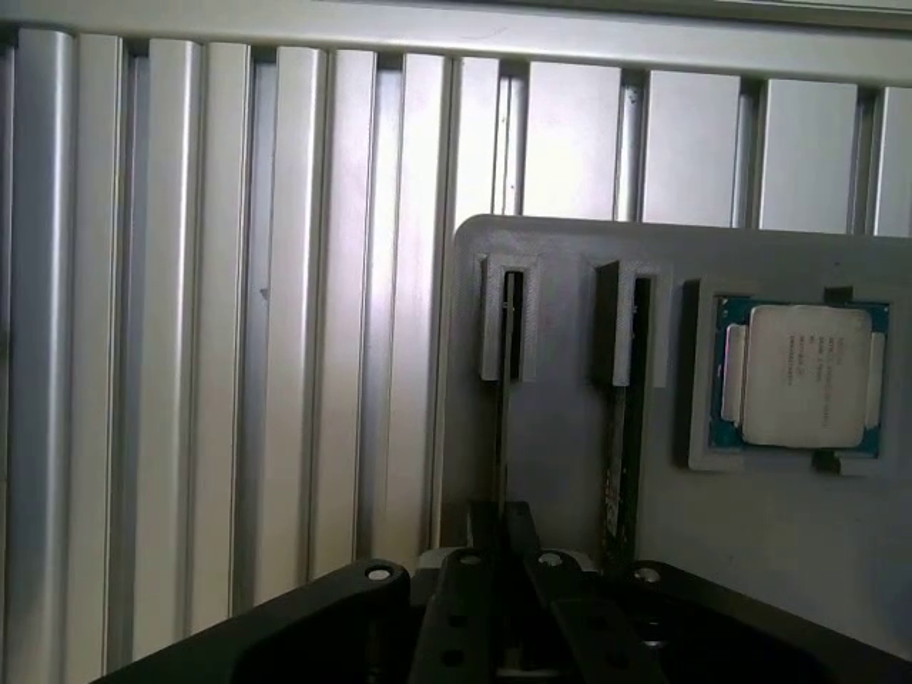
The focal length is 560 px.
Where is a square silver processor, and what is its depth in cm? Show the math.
Location: (798, 372)
Edges: (801, 447), (813, 305)
Span in pixels = √((813 - 801)² + (447 - 305)²) = 143 px
Actual span ≈ 4.3 cm
Depth = focal length × actual span / span in pixels = 560 × 4.3 / 143 = 16.8 cm
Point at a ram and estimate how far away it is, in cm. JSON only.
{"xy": [506, 426], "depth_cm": 17.2}
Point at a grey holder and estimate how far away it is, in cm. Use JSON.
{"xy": [570, 285], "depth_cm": 17.6}
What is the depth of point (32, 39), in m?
0.17
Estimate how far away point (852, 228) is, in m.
0.19
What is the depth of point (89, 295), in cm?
17.9
